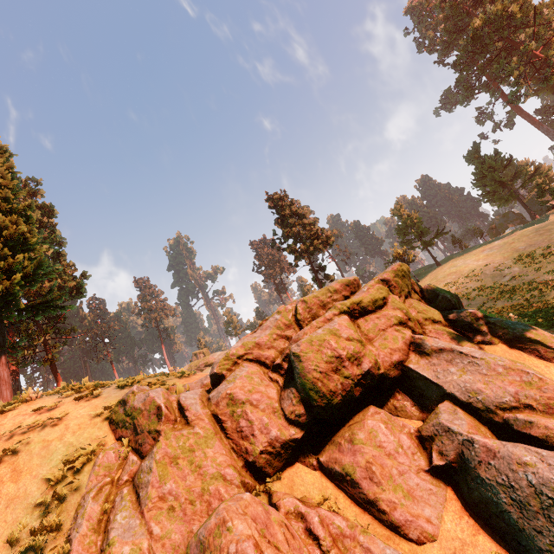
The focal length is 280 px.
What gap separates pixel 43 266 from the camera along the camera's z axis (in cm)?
1400

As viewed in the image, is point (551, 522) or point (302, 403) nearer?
point (551, 522)

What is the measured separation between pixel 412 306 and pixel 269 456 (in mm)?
6030

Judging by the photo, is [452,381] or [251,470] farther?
[452,381]

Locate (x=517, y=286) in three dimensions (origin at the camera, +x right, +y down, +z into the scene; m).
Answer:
(21.53, 0.89, 24.83)

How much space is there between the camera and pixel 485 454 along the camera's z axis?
15.1 ft

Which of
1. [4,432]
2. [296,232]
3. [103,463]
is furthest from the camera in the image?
[296,232]

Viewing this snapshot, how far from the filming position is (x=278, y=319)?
805cm

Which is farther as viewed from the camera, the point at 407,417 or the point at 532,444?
the point at 407,417

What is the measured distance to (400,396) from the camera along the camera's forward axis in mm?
6949

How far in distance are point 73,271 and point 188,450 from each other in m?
43.7

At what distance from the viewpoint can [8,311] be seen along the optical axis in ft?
40.4

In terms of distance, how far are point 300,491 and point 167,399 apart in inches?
139

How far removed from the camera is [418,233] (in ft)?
160

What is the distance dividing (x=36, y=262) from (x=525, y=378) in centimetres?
1871

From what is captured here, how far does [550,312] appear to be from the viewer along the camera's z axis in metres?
16.2

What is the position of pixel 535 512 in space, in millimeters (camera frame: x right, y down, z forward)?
(3542, 3233, 3797)

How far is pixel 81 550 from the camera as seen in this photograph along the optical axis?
4.52 meters

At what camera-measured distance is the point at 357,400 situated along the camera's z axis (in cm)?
646

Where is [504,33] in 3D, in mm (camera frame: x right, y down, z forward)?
(36350, -38981, 44312)

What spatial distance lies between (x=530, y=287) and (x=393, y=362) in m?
24.9

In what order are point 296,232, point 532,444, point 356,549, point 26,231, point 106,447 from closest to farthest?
point 356,549 < point 532,444 < point 106,447 < point 26,231 < point 296,232

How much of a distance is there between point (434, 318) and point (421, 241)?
4759 cm
